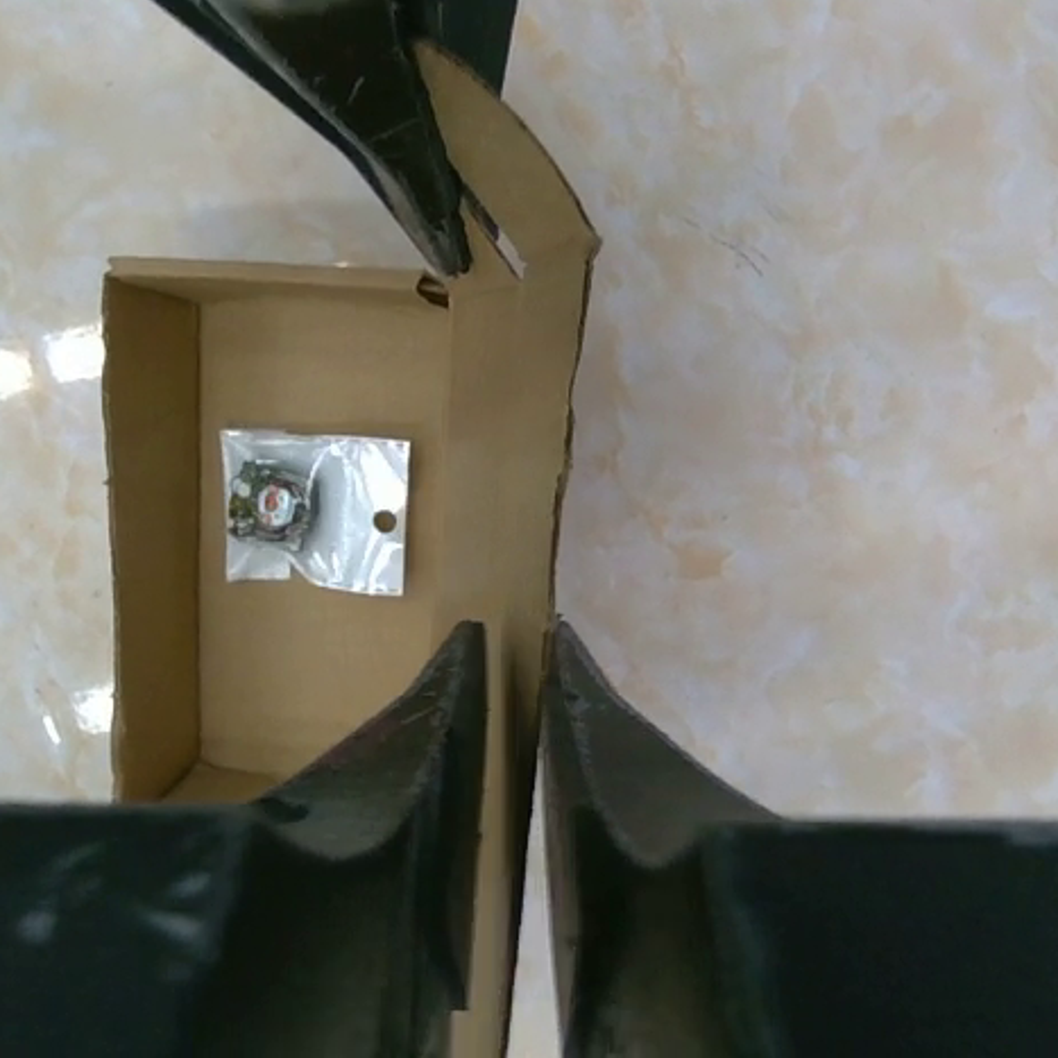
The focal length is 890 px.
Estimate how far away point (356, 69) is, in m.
0.11
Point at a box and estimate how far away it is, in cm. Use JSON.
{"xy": [243, 678], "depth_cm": 31.5}
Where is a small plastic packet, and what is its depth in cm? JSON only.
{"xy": [313, 501], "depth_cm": 29.8}
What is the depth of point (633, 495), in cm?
32.6
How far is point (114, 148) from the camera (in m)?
0.29
